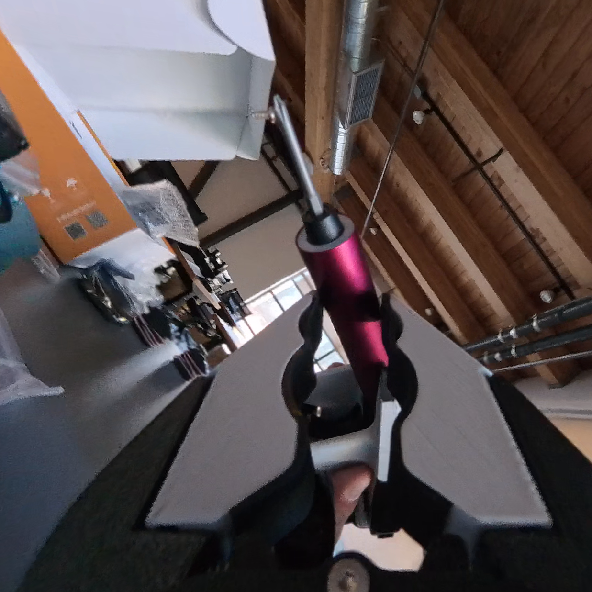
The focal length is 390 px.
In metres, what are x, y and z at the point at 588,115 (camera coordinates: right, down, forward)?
(1.994, -1.205, 2.430)

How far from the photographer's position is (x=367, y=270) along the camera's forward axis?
0.134m

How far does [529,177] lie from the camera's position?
8.934 feet

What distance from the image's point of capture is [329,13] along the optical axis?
11.563 ft

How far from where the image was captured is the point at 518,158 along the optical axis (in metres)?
2.772

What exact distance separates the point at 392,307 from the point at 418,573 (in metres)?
0.081

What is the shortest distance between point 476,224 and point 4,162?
4371mm

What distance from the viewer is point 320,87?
167.66 inches

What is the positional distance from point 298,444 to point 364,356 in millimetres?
84

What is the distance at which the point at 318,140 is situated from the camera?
198.76 inches

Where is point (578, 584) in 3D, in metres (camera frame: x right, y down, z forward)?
(0.040, 0.041, 0.045)

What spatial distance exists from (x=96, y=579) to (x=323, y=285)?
9.6 centimetres

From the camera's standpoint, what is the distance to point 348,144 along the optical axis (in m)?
4.668

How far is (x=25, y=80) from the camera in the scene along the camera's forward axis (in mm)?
456

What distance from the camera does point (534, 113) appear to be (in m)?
2.810

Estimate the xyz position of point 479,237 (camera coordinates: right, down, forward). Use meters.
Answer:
(1.987, -0.608, 3.892)
